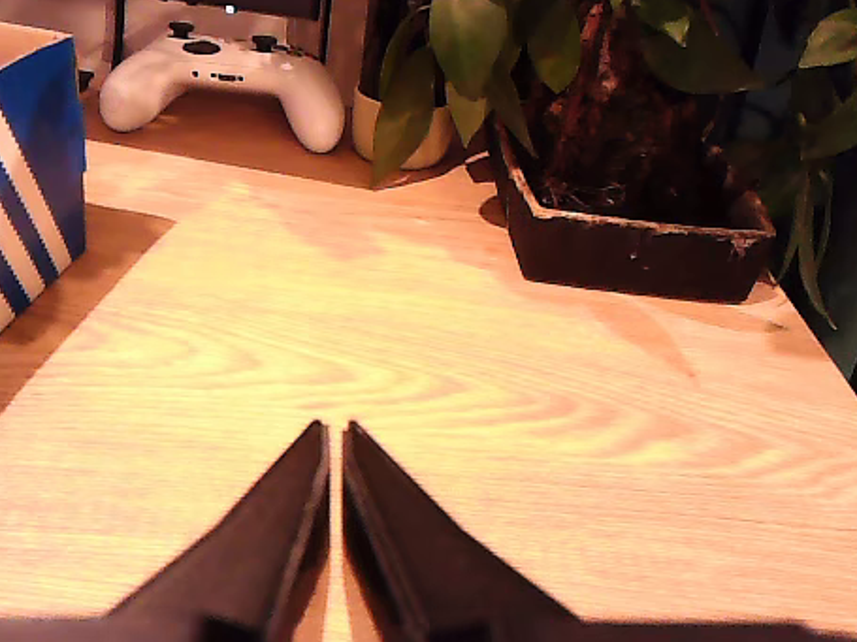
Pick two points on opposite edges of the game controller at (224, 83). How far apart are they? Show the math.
Physical size ~ 14.8 cm
Edges: (112, 72), (339, 96)
Size in the image = sqrt((339 - 112)**2 + (96 - 72)**2) = 228 px
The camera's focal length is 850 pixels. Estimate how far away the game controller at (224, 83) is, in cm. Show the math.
Distance from the camera = focal length * physical size / size in the image = 850 * 14.8 / 228 = 55.2 cm
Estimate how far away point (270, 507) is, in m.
0.101
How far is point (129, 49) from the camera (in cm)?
60.8
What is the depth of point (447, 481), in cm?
31.8
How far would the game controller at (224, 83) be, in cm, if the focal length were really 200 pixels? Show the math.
Distance from the camera = focal length * physical size / size in the image = 200 * 14.8 / 228 = 13.0 cm
